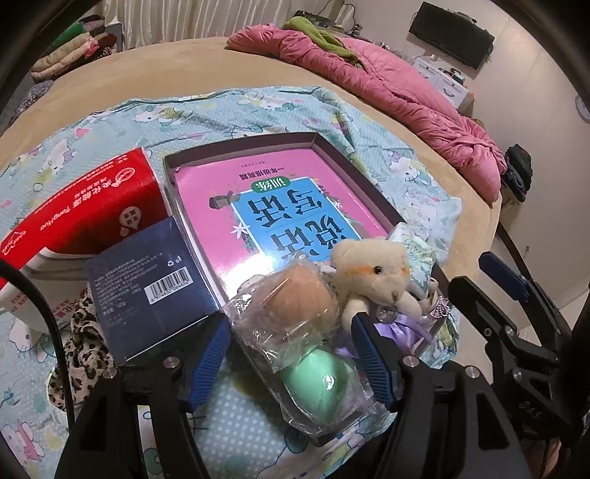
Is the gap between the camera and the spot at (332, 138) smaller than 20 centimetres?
No.
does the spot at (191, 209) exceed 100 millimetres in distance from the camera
Yes.
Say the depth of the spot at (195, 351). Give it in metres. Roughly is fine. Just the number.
0.08
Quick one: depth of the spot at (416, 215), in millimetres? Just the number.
319
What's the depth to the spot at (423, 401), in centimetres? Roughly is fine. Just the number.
5
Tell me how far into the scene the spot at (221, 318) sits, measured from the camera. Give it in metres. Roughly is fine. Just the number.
0.11
